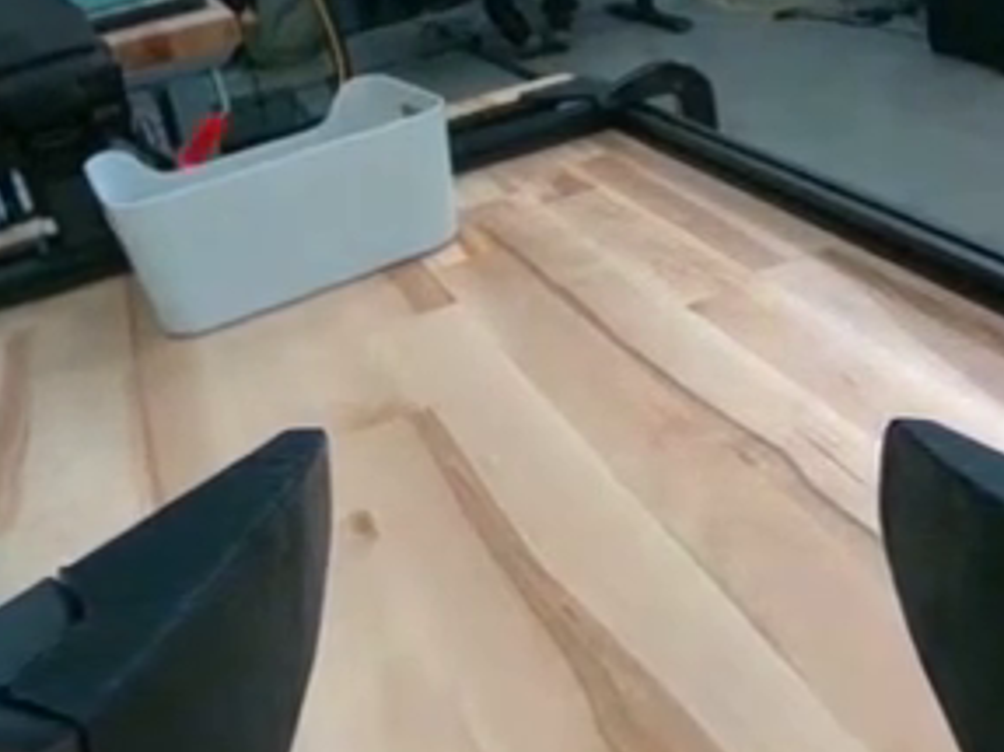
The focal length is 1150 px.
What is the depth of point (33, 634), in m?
0.066
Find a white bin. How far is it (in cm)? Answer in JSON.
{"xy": [253, 229], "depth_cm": 60.2}
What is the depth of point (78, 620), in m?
0.068
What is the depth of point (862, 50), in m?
3.889
